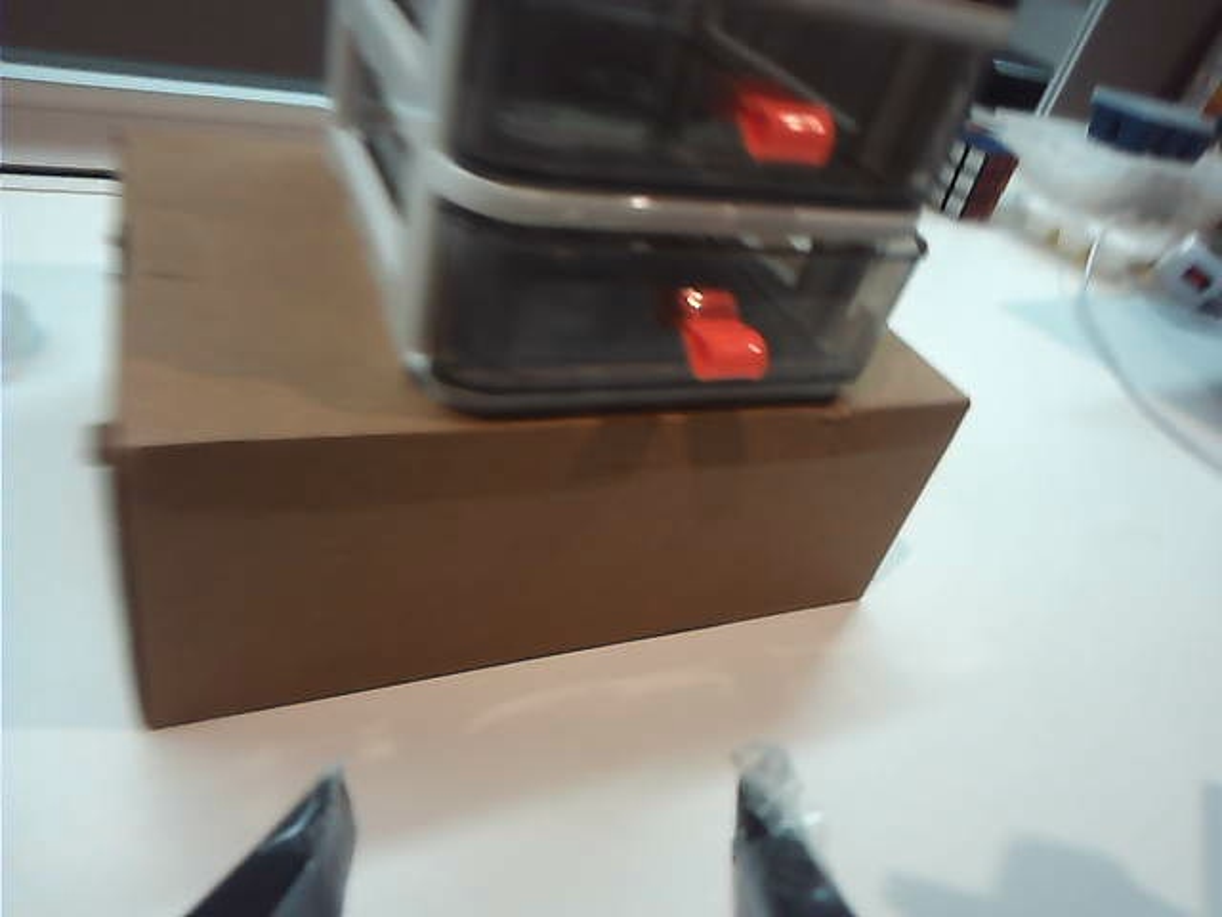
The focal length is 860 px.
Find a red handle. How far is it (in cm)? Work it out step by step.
Position in the image: (718, 344)
Edges: (680, 335), (760, 335)
Span in the image = 760 - 680 = 80 px
Actual span ≈ 2.1 cm
Distance from the camera = focal length * actual span / span in the image = 860 * 2.1 / 80 = 22.6 cm
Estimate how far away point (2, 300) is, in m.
0.367
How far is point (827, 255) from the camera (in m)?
0.235
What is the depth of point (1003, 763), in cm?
28.8
